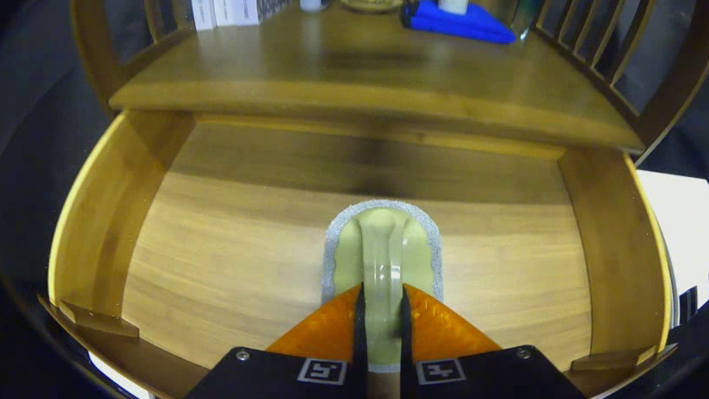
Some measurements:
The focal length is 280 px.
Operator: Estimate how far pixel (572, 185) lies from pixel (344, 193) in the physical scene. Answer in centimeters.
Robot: They're about 27.6 cm apart.
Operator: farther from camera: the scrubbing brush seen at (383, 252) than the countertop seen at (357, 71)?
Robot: No
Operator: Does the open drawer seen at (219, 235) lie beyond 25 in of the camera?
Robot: No
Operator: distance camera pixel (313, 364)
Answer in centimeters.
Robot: It's about 7.1 cm away.
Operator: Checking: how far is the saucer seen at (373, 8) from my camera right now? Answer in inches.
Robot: Somewhere near 11.2 in.
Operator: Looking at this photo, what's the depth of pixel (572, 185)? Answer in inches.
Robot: It's 10.7 in away.
